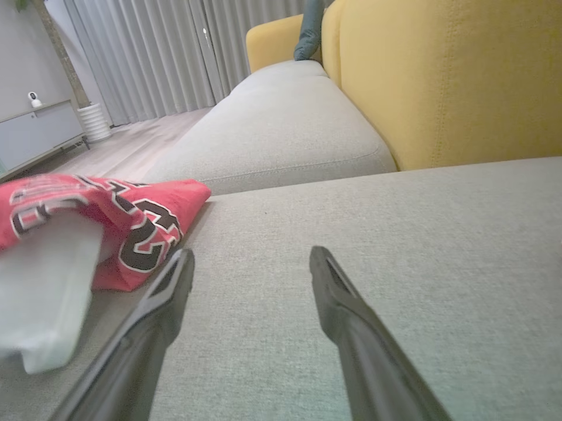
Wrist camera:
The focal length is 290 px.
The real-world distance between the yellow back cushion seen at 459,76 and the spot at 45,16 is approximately 3.919 m.
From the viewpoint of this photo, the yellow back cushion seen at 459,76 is 0.434 m away.
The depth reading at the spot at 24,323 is 0.167 m.
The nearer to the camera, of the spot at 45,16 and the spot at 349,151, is the spot at 349,151.
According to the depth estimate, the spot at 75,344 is 0.190 m from the camera.
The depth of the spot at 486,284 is 0.194 m.
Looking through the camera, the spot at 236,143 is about 0.647 m away.
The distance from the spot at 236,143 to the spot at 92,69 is 3.861 m.
